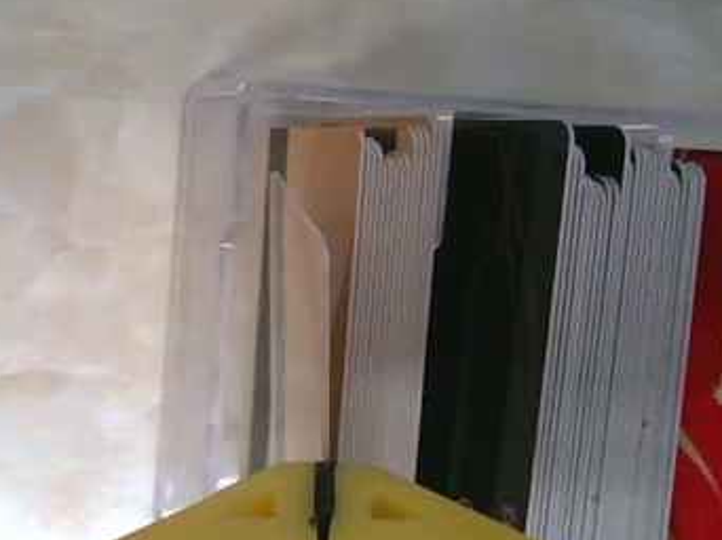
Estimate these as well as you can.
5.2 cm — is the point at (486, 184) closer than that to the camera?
Nope.
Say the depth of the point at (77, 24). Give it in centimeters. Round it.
18 cm.
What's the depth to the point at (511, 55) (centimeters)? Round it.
18 cm.
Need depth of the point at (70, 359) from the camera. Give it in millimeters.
187 mm.
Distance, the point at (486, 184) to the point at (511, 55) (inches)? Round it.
3 in.
